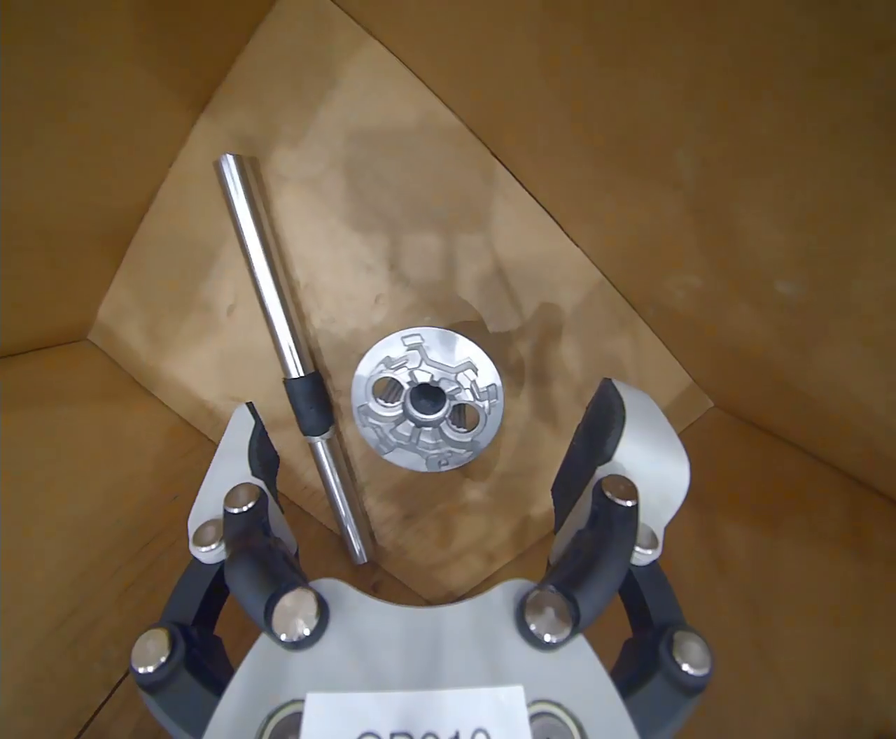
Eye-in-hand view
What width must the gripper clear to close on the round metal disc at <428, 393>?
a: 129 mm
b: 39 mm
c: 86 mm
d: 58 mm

d

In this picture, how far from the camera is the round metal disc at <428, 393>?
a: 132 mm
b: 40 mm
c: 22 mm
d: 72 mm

a

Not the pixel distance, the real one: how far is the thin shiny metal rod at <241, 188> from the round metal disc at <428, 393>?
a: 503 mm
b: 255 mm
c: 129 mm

c

